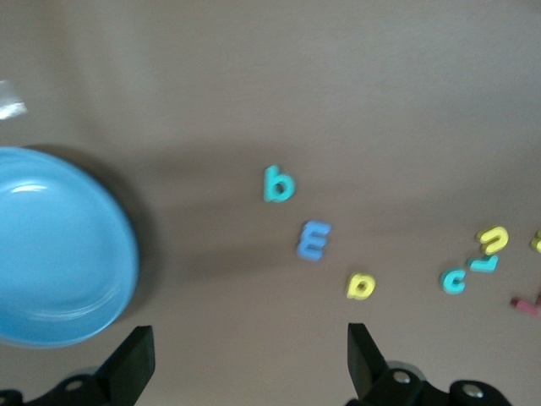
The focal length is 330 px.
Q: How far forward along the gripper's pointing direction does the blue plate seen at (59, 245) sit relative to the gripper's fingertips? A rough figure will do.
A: Close to 157 mm.
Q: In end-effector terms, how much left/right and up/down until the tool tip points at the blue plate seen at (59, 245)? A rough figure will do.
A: I'd say 200 mm to the left and 10 mm up.
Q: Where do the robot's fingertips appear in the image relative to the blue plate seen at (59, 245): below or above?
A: In the image, the robot's fingertips are below the blue plate seen at (59, 245).
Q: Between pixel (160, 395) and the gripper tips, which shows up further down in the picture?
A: Pixel (160, 395) is further down in the picture.
